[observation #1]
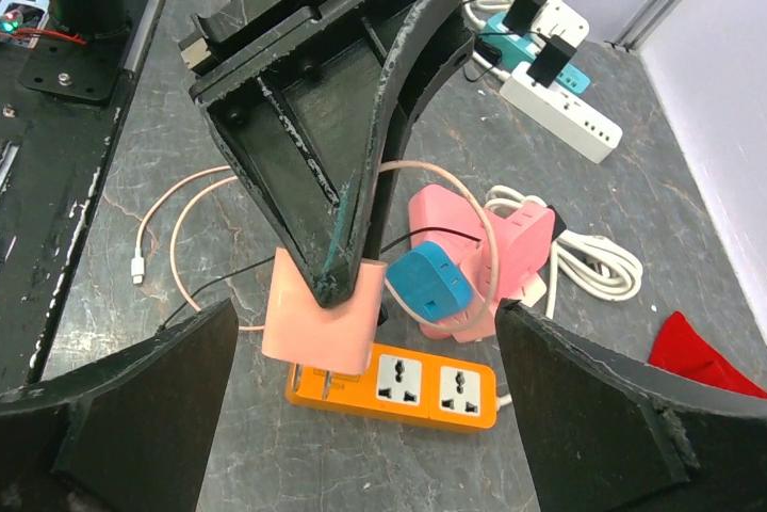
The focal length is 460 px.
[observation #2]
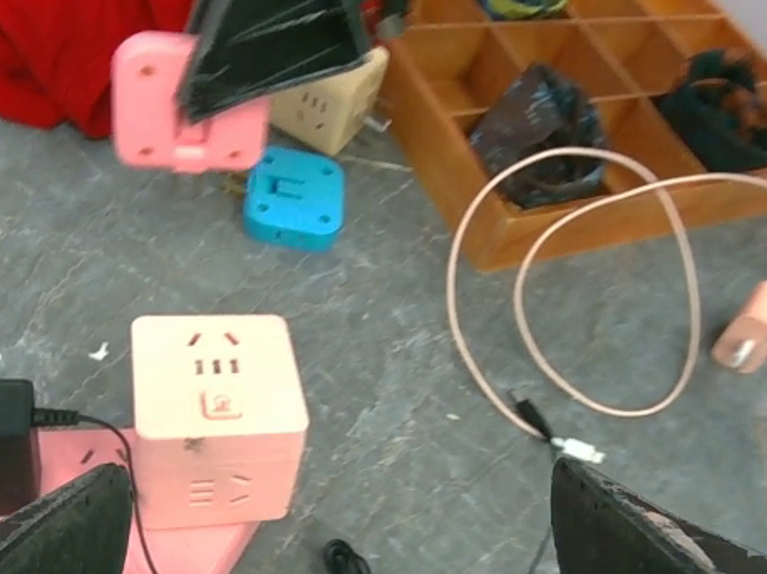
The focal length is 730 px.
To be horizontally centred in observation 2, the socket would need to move right.
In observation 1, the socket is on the right.
